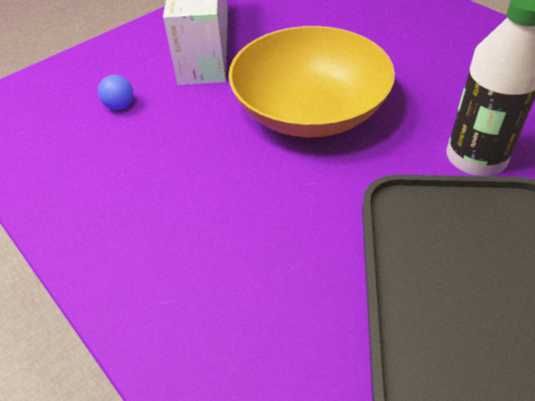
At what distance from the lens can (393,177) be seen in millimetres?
514

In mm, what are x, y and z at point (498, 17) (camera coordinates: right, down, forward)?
(313, -249, 716)

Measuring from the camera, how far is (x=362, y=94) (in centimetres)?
59.8

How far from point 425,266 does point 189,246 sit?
0.211m

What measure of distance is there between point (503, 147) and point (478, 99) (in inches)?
2.33

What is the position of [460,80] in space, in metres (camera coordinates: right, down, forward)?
(0.229, -0.143, 0.629)

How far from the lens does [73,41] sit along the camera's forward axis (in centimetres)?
234.7

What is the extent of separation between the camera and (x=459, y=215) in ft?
1.611

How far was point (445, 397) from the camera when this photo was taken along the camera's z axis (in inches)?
15.03

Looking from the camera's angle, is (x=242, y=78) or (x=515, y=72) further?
(x=242, y=78)

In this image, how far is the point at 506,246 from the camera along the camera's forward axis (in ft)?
1.527

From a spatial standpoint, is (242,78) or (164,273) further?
(242,78)

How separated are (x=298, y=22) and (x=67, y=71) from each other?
31.4cm

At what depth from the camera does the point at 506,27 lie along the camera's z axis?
434 millimetres

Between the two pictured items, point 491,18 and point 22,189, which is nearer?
point 22,189

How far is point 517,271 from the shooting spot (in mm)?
449

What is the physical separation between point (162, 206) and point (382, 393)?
0.268 meters
